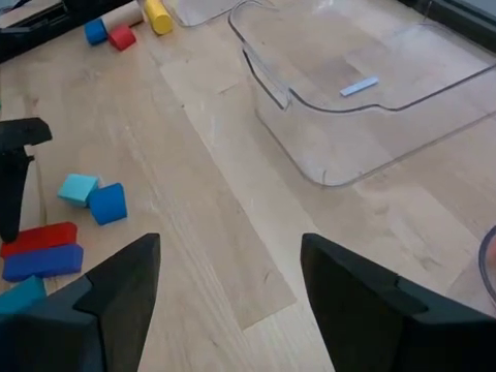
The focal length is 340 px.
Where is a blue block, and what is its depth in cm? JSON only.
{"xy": [56, 261], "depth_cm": 31.2}
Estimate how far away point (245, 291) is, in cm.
26.9
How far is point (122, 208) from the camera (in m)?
0.331
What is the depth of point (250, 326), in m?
0.255
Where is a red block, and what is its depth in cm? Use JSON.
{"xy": [58, 234], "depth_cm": 32.7}
